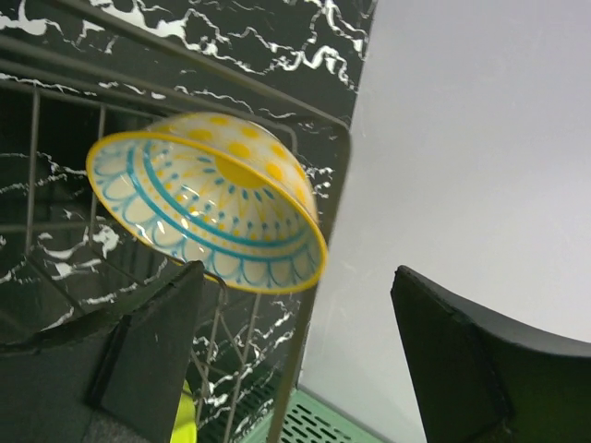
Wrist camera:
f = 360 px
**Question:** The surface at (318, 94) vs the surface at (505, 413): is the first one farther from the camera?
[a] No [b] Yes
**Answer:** b

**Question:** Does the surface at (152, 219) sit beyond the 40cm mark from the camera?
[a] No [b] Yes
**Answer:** a

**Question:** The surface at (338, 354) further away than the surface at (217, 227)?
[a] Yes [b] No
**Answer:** a

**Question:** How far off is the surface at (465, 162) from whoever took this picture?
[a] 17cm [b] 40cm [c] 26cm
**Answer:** b

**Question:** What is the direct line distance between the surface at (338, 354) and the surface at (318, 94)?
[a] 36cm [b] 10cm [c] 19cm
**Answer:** a

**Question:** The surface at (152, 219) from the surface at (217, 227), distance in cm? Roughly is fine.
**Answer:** 4cm

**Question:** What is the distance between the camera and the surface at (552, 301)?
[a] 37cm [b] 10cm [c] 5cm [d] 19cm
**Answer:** a

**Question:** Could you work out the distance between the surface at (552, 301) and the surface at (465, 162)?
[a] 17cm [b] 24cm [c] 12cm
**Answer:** a

